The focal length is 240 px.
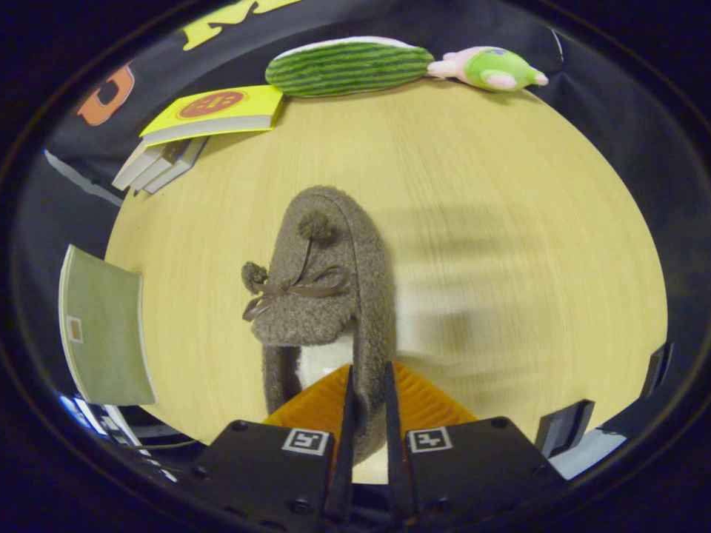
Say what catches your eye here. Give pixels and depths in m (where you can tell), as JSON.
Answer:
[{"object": "yellow book", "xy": [216, 112]}, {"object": "green striped plush", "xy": [349, 66]}, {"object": "small green-and-pink plush", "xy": [490, 69]}, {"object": "light wooden table", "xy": [479, 185], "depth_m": 0.197}, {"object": "brown fuzzy slipper", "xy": [324, 289]}, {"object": "grey-green flat panel", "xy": [101, 329]}]

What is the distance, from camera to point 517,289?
160mm

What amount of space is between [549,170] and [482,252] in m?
0.150

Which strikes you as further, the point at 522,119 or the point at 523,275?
the point at 522,119

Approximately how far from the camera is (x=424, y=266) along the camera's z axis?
7.44 inches

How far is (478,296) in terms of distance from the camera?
16.8 centimetres

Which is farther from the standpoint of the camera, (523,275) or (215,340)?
(215,340)

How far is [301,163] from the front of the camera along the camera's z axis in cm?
27.1

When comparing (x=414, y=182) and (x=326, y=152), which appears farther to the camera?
(x=326, y=152)

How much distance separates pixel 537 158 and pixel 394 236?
0.202 metres

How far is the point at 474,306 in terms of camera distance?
16.7cm

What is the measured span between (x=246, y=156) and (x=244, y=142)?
0.058 meters

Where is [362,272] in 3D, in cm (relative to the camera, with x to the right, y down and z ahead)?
(0.5, 0.5, 16.4)

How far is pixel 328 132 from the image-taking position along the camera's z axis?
28.0 cm

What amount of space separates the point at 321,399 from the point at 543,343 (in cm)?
16.8

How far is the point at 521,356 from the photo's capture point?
14.1cm

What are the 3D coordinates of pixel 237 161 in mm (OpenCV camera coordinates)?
(-192, -196, 325)

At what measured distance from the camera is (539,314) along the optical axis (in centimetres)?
14.7
